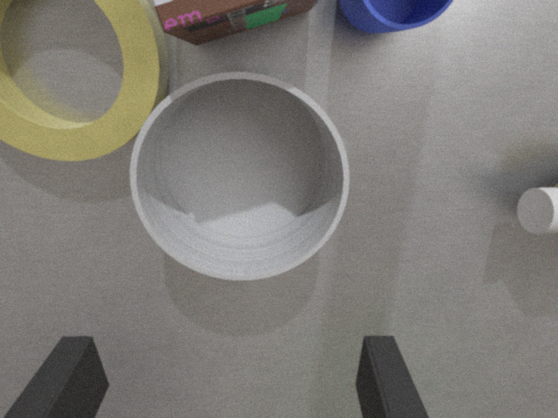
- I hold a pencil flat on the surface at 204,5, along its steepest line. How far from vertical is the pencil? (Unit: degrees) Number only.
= 90
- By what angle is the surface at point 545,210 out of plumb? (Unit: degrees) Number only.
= 0
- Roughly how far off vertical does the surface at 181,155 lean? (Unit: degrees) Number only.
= 90
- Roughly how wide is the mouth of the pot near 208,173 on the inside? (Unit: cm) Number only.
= 10.6
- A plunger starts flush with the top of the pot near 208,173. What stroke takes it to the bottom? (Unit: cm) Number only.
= 5.1
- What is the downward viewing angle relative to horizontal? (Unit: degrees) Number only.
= 68
